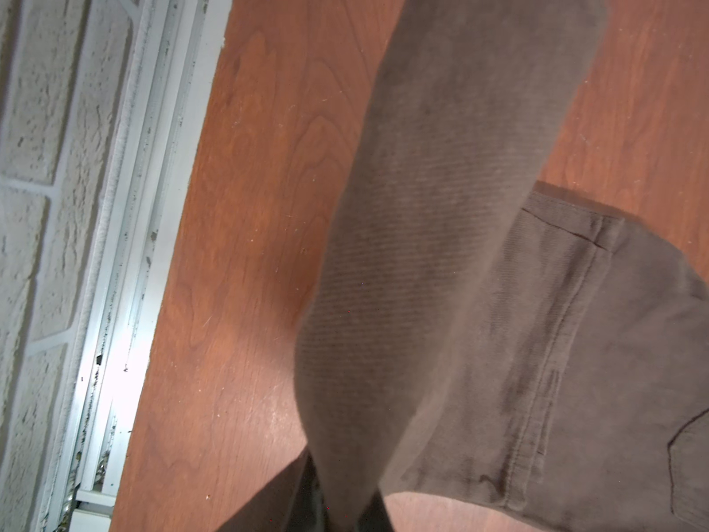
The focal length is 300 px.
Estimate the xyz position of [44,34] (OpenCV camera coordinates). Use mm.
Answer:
(-194, -136, 179)

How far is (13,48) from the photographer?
163 mm

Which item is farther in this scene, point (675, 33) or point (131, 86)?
point (675, 33)

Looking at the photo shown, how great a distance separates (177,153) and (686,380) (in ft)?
1.63

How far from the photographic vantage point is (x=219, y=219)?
0.24 metres

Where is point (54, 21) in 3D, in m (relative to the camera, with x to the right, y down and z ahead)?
(-0.191, -0.146, 0.183)

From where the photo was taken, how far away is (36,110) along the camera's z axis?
0.599 feet

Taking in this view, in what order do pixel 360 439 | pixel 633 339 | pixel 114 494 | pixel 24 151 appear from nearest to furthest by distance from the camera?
1. pixel 360 439
2. pixel 24 151
3. pixel 114 494
4. pixel 633 339

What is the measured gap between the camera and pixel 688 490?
0.29 meters

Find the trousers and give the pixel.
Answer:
(448, 231)

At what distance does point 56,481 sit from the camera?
0.26 m

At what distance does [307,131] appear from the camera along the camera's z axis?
9.67 inches

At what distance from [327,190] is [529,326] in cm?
20.9

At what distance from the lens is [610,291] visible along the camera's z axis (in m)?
0.28

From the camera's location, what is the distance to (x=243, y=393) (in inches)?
9.63

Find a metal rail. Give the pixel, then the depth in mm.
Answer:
[126, 276], 260 mm

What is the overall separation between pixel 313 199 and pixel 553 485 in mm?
325

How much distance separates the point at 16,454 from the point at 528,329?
44.2 centimetres

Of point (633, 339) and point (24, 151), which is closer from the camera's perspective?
point (24, 151)
